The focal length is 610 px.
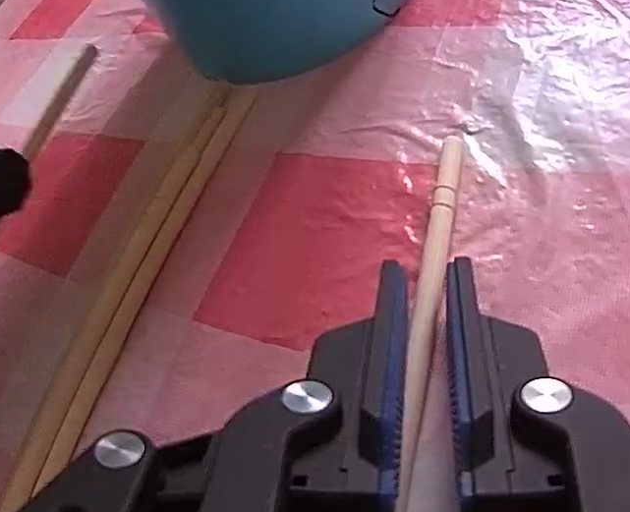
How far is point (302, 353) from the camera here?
0.451ft

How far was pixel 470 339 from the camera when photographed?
3.86 inches

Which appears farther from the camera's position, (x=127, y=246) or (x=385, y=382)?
(x=127, y=246)

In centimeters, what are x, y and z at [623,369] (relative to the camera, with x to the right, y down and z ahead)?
(5.8, 2.4, 10.5)

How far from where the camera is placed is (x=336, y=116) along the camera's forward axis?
17.5cm

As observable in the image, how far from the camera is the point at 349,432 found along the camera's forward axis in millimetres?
82

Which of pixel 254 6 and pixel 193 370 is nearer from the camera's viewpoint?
pixel 193 370

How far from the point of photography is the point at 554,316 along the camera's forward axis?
117 mm

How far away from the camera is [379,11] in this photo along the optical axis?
184mm

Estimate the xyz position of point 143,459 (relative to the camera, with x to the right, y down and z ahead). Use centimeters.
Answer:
(-2.3, 2.7, 7.4)

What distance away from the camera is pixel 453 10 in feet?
0.597

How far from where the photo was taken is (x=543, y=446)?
0.247 feet

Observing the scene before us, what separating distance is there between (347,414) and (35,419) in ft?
0.363

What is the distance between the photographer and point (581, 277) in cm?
11.9

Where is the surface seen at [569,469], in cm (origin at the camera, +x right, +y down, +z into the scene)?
(3.0, 2.8, 6.8)

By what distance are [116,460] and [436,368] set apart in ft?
0.227

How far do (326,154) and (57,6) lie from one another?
226 millimetres

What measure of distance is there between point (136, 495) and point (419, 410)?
6.5 centimetres

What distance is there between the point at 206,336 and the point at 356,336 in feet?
0.189

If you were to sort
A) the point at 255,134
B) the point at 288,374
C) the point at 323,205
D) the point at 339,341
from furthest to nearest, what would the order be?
the point at 255,134, the point at 323,205, the point at 288,374, the point at 339,341

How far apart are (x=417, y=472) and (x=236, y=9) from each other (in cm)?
13.5

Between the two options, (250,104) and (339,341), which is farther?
(250,104)

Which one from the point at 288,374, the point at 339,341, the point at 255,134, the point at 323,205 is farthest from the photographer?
the point at 255,134
